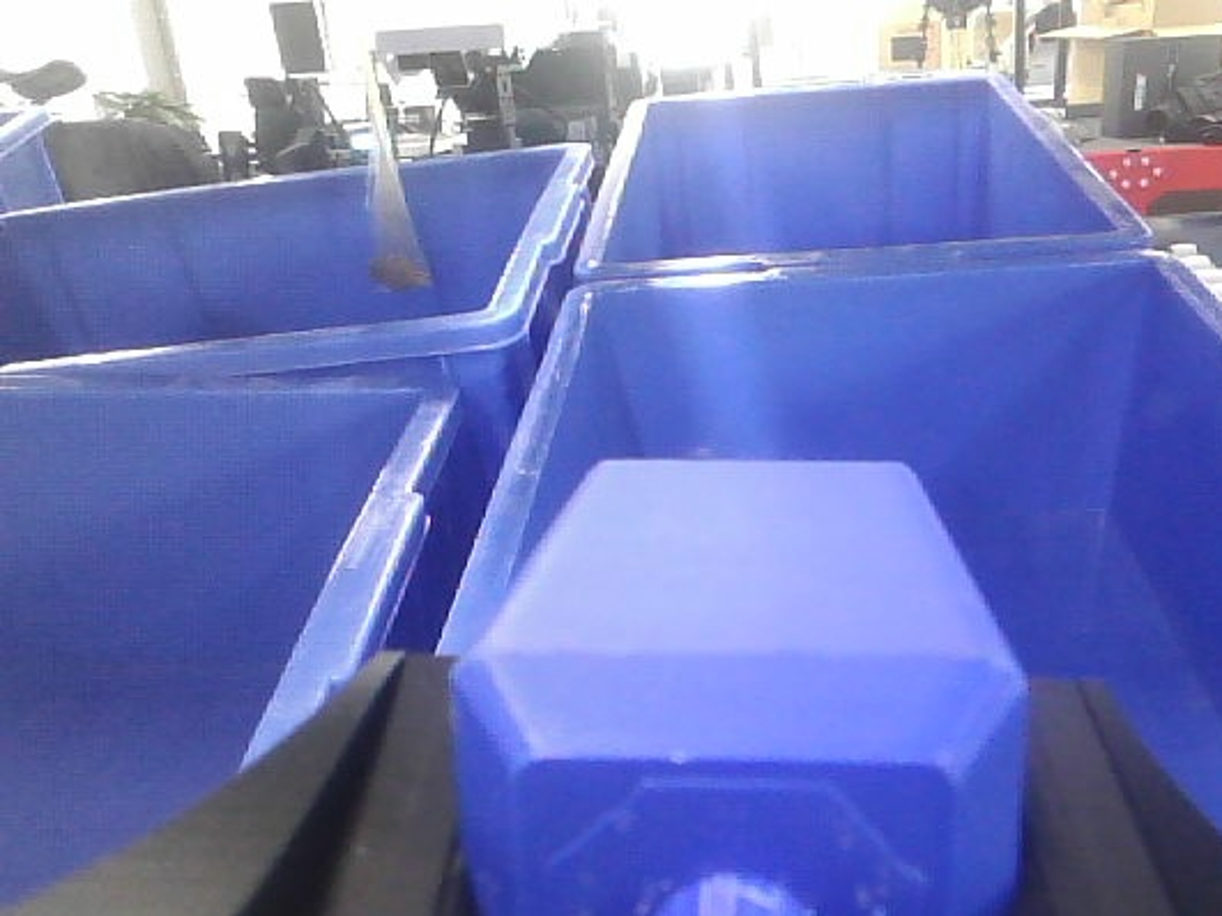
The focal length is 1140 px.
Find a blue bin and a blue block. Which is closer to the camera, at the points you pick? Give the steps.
Blue bin: at (1197, 555), depth ≈ 58.3 cm
Blue block: at (737, 762), depth ≈ 7.2 cm
Compare the depths: 7.2 < 58.3
Answer: blue block
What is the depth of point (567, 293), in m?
0.66
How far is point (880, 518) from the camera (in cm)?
10.9
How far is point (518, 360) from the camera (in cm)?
59.2
